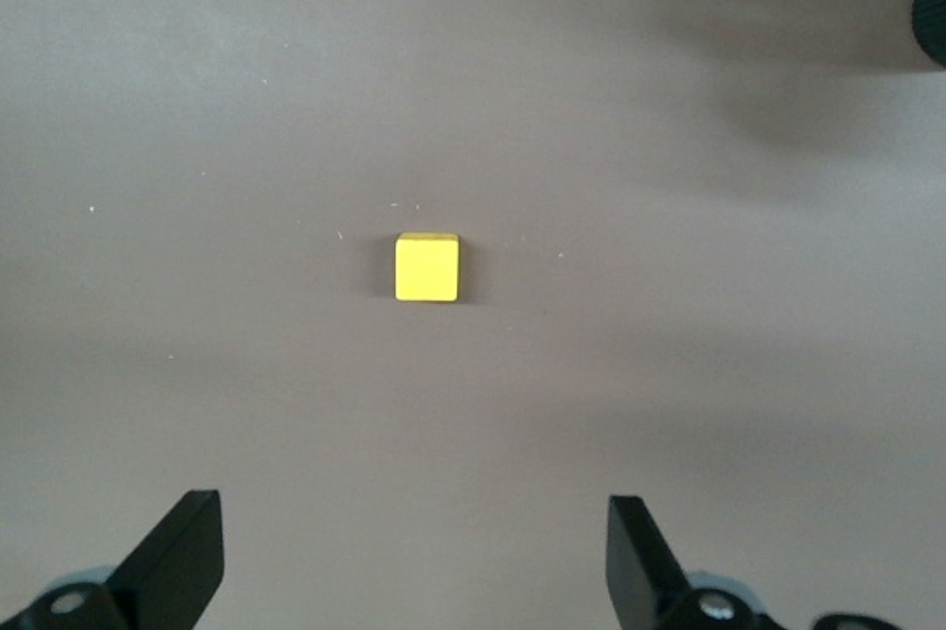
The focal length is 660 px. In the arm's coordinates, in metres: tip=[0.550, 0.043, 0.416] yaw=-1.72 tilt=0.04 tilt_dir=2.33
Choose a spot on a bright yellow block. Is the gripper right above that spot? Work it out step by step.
Bright yellow block: at (428, 257)
Spot straight below the gripper: (456, 280)
Offset right in the image ≈ -0.022 m
Offset up in the image ≈ 0.019 m
Image right, in the arm's axes = (cos(yaw), sin(yaw)) = (cos(-1.72), sin(-1.72)) = (-0.149, -0.989)
Image up, in the arm's axes = (-sin(yaw), cos(yaw)) = (0.989, -0.149)
Move = offset right × image right + offset up × image up = -0.022 × (-0.149, -0.989) + 0.019 × (0.989, -0.149) = (0.022, 0.019) m
New position = tip + move = (0.550, 0.043) + (0.022, 0.019) = (0.572, 0.062) m
Distance to move = √(0.022² + 0.019²) = 0.029 m
Lined up (within 0.02 m)? 0.029 ≥ 0.02, so no
